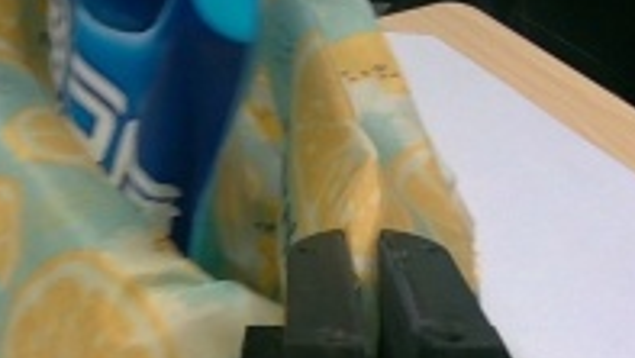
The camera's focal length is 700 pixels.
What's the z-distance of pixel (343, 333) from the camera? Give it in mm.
The camera is 76 mm from pixel (343, 333).
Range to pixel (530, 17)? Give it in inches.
It's about 66.8 in away.
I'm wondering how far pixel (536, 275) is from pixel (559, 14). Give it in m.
It's about 1.429 m.
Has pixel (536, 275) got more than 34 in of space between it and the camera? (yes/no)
No
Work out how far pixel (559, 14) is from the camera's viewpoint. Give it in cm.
The camera is 165.2 cm from pixel (559, 14).
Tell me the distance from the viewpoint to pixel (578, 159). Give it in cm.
Roughly 44.3 cm from the viewpoint.
